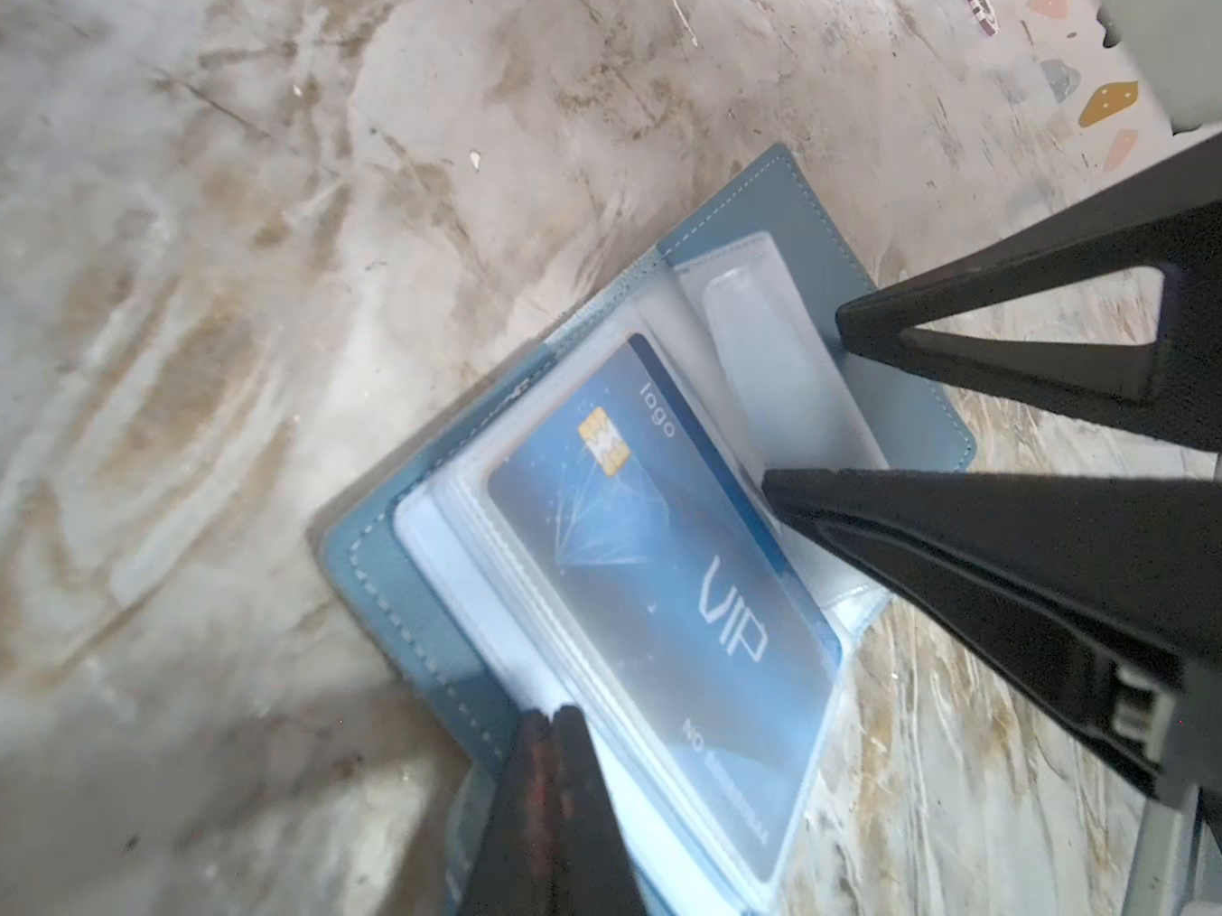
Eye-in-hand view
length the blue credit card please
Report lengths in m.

0.083

